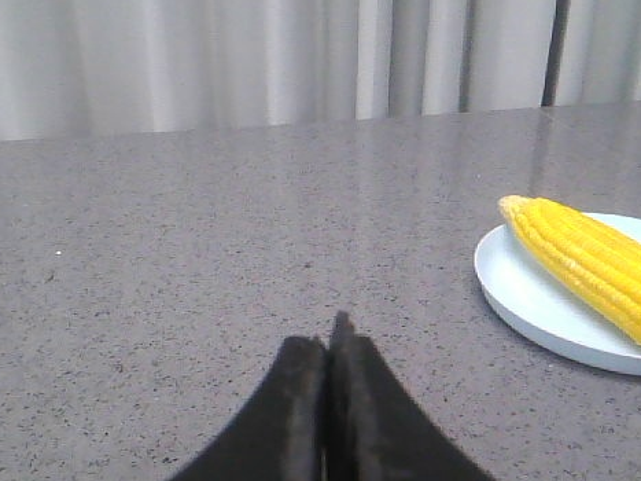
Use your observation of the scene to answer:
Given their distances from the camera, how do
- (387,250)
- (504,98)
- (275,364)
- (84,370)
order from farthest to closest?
(504,98) > (387,250) > (84,370) > (275,364)

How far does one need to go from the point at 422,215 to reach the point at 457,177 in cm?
9.1

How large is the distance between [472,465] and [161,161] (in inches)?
25.35

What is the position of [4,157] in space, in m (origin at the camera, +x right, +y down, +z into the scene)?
(-0.324, -0.085, 0.700)

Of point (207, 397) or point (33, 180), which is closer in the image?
point (207, 397)

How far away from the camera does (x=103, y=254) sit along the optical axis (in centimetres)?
51.2

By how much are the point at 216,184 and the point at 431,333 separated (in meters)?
0.293

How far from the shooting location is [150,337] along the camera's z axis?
417 millimetres

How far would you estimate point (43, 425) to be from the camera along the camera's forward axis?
35.2 centimetres

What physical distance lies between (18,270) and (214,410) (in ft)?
0.723

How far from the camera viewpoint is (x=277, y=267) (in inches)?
19.36

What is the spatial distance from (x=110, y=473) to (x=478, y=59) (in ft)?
2.270

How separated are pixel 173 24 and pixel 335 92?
204mm

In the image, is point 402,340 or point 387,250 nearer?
point 402,340

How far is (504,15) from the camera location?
816 millimetres

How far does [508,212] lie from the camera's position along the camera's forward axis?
1.587ft

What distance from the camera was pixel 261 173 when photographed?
0.655 meters

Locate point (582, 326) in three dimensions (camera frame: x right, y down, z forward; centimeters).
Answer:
(16.1, 5.3, 41.4)

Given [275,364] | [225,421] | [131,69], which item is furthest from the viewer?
[131,69]

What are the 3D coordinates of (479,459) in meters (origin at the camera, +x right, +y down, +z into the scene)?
(0.078, 0.108, 0.333)

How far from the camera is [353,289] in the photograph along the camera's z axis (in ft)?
1.520

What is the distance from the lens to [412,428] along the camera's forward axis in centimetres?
8.7

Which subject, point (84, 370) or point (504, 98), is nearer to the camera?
point (84, 370)
